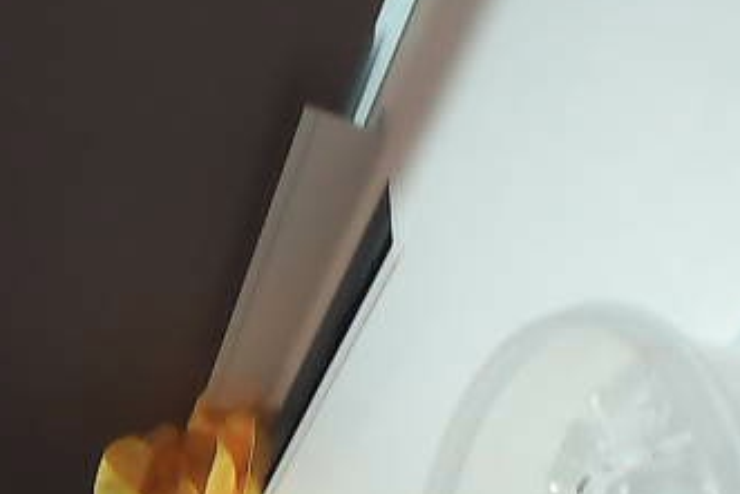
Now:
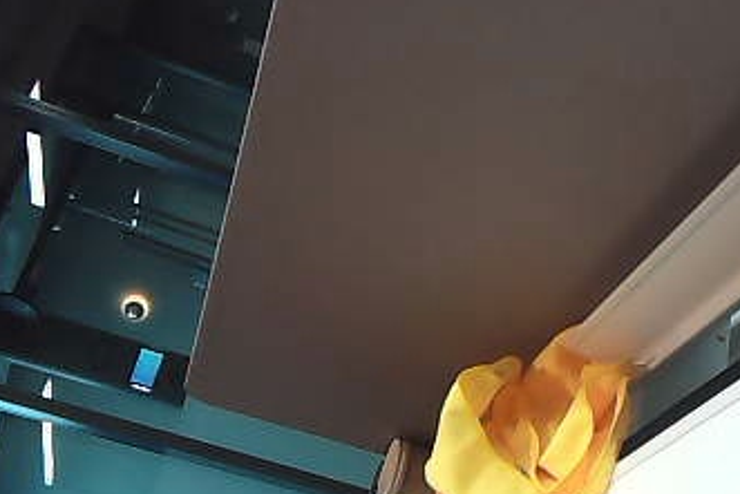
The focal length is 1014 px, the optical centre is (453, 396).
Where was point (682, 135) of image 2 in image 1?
[222, 201]
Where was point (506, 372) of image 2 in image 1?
[157, 439]
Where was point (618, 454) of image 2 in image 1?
[260, 490]
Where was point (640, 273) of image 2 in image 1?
[232, 326]
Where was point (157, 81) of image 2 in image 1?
out of view
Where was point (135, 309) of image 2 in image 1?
out of view
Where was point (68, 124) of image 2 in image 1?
out of view
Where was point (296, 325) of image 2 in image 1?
out of view
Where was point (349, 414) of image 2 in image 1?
out of view
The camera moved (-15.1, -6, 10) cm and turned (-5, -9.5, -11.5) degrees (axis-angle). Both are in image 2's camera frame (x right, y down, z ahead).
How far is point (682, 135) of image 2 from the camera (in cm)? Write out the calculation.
Match in image 1: (222, 201)
Lens distortion: small
Without the rotation = (222, 201) rotated by (5, 9.5, 11.5) degrees = (442, 87)
Disparity in x = 442 - 682 = -240 px
Pixels from centre = 442 - 453 = -11 px
Depth = (focal length × move right - pixels from centre × move ahead) / disparity = (1014 × (-15.1) - (-11) × 10) / (-240) = (-15311.4 - (-110)) / (-240) = -15201.4 / (-240) = 63.3 cm
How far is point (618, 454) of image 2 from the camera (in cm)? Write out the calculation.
Match in image 1: (260, 490)
Lens distortion: small
Without the rotation = (260, 490) rotated by (5, 9.5, 11.5) degrees = (424, 378)
Disparity in x = 424 - 618 = -194 px
Pixels from centre = 424 - 453 = -29 px
Depth = (focal length × move right - pixels from centre × move ahead) / disparity = (1014 × (-15.1) - (-29) × 10) / (-194) = (-15311.4 - (-290)) / (-194) = -15021.4 / (-194) = 77.4 cm
